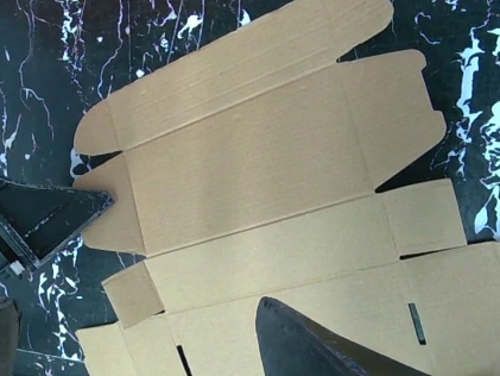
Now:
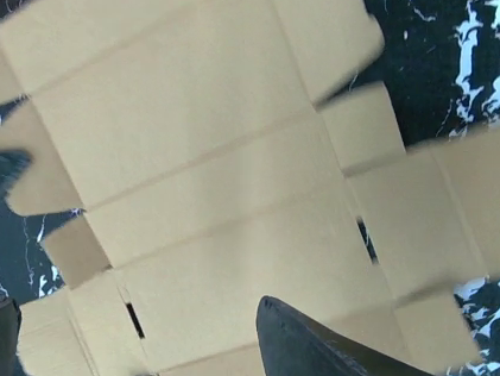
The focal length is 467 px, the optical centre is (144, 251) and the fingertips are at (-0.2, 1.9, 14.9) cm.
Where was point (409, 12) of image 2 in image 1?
[415, 35]
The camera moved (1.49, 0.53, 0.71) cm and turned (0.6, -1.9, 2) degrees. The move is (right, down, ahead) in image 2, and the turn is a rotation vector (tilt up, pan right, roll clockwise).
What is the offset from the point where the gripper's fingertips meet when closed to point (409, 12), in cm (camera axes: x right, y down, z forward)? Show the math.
In image 1: (415, 35)
Lens distortion: small
Without the rotation = (415, 35) rotated by (-0.6, 1.9, -2) degrees = (427, 27)
Shift in x = 427 − 409 = 18 px
Pixels from centre = 427 − 144 = 283 px
Depth = (focal length × move right − pixels from centre × move ahead) / shift = (467 × 1.49 − 283 × 0.71) / 18 = (695.83 − 200.93) / 18 = 494.9 / 18 = 27.5 cm
Right of the camera ≈ 15.8 cm
Down from the camera ≈ -14.3 cm
From the fingertips = (right, down, depth) − fingertips = (15.8, -14.3, 27.5) − (-0.2, 1.9, 14.9) = (16.0, -16.2, 12.6) cm
If I closed now, would that point be between the fingertips? no
